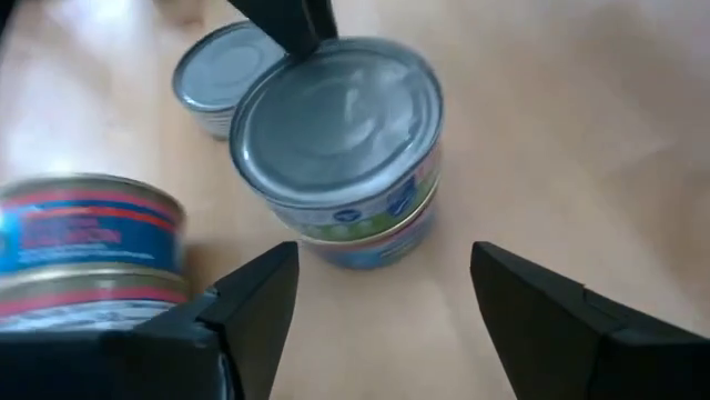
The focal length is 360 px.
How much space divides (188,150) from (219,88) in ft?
0.187

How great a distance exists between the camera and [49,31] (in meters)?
0.418

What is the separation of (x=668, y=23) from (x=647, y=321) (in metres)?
0.246

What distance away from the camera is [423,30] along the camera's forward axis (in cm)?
26.6

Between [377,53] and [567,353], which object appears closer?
[567,353]

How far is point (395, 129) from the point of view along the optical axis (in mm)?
134

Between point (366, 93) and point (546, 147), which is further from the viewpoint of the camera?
point (546, 147)

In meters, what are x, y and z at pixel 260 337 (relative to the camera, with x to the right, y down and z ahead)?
(-0.019, 0.028, 0.076)

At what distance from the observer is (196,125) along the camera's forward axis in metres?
0.275

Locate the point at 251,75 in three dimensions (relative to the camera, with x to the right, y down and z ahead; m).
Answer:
(-0.064, -0.081, 0.232)

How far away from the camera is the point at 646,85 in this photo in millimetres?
202

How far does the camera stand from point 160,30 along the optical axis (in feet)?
1.177

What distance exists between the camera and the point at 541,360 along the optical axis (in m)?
0.076

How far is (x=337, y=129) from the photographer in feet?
0.464

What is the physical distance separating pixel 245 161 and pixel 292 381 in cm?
10.6

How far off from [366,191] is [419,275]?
0.241ft

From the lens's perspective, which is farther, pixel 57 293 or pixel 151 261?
pixel 151 261
